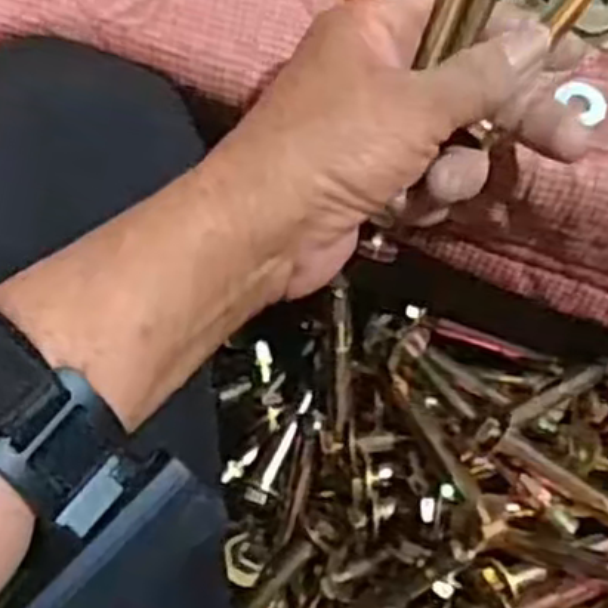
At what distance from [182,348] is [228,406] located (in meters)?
0.258

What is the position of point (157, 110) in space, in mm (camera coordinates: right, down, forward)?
(-56, -74, 386)

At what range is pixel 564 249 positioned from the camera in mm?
426

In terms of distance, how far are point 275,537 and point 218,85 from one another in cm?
23.8

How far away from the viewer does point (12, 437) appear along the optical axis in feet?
0.894

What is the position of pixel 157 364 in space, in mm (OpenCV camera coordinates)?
(-44, 18, 304)

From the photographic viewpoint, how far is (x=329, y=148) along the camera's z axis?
1.023 feet

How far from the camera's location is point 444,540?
459 millimetres

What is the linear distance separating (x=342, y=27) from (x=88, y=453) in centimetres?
16.2

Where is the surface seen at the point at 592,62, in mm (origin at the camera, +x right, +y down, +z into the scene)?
(107, -92, 411)

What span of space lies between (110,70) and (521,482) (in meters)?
0.251

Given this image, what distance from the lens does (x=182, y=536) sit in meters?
0.401

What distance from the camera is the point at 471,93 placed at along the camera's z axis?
33.7 cm

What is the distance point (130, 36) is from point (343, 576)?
0.270 meters

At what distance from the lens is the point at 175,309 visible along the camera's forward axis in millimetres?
303

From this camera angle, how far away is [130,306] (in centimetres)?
29.5

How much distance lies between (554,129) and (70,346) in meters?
0.182

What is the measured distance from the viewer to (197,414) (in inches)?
15.40
